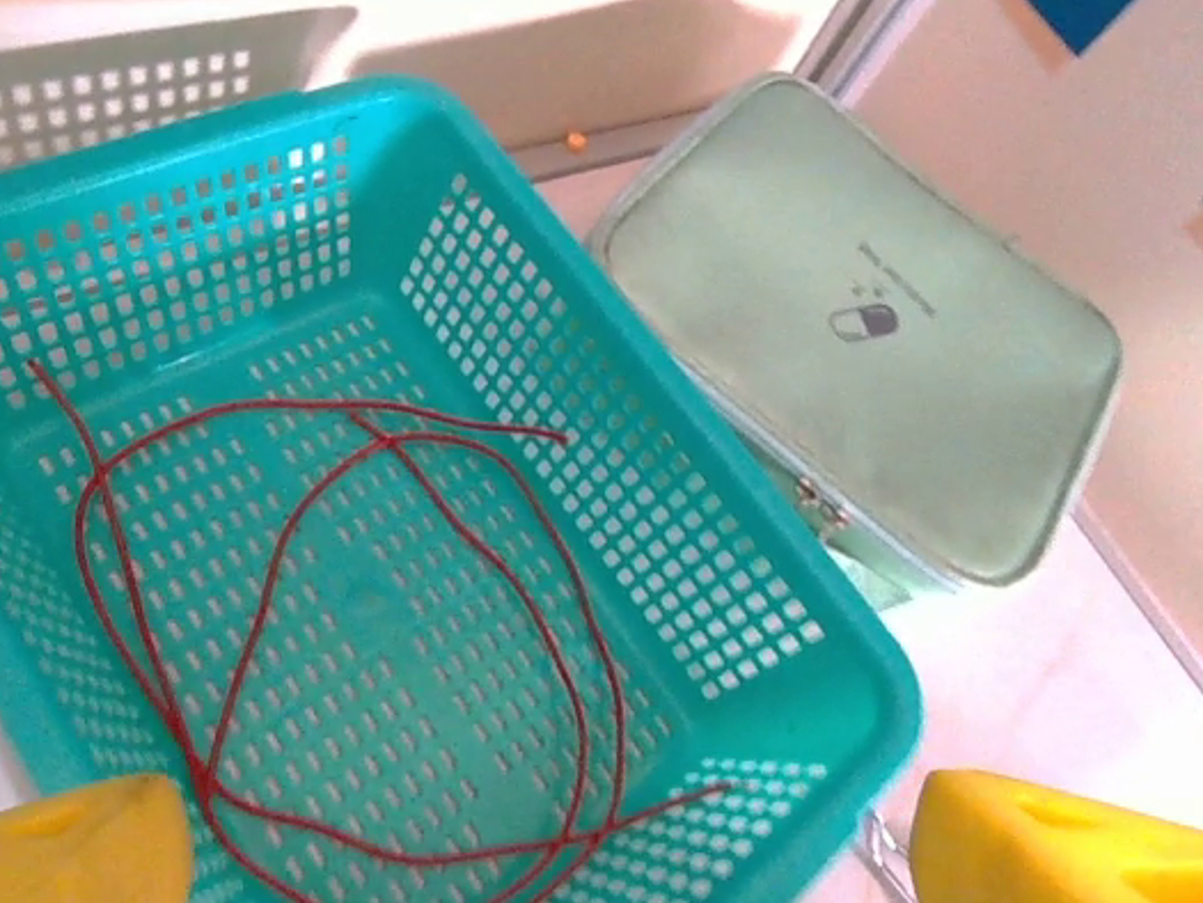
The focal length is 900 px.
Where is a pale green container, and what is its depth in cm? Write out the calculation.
Location: (913, 377)
Edges: (654, 161), (1065, 513)
Size in the image = √((1065 − 654)² + (513 − 161)²) = 541 px
Actual size ≈ 25.4 cm
Depth = focal length × actual size ÷ size in the image = 900 × 25.4 ÷ 541 = 42.3 cm
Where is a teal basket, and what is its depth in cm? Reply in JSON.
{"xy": [337, 244], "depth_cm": 43.0}
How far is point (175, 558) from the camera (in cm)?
37.8
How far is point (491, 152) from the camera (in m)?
0.388
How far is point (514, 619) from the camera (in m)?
0.410
